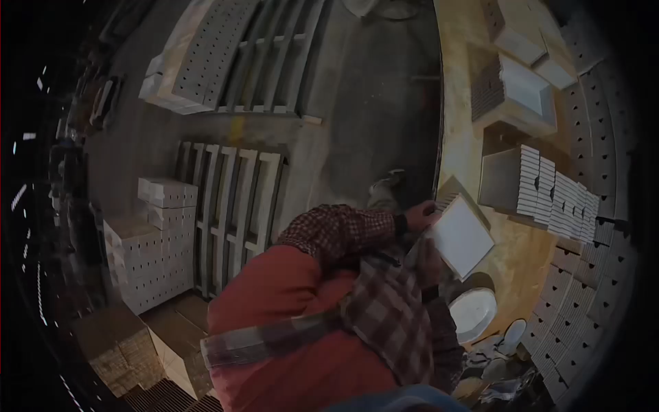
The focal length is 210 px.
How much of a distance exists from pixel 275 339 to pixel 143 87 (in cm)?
155.2

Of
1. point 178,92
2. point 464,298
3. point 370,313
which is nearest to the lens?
point 370,313

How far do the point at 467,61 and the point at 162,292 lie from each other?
195.7cm

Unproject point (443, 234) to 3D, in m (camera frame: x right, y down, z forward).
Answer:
(0.276, 0.080, 0.419)

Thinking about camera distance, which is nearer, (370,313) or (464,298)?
(370,313)

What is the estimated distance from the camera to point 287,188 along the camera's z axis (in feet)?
4.185

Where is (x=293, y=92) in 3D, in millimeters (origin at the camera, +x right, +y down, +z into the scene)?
(-160, -596, 1077)

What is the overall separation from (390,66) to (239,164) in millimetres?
1153

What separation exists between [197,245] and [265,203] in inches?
28.79

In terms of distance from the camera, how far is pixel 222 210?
50.13 inches

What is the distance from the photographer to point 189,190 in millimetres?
1206

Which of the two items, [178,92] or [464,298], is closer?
[464,298]

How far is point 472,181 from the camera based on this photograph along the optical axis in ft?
1.498

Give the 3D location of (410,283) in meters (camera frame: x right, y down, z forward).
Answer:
(0.176, 0.167, 0.367)

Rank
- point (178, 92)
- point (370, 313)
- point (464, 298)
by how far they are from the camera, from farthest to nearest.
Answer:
point (178, 92) > point (464, 298) > point (370, 313)

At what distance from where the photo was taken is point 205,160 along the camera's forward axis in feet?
4.218

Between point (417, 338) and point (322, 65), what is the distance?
1.460m

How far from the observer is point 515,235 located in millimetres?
420

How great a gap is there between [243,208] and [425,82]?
1345 millimetres

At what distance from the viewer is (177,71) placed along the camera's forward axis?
820mm

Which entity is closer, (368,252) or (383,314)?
(383,314)

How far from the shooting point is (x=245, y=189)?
1.219 metres

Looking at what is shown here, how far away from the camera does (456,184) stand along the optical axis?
18.44 inches
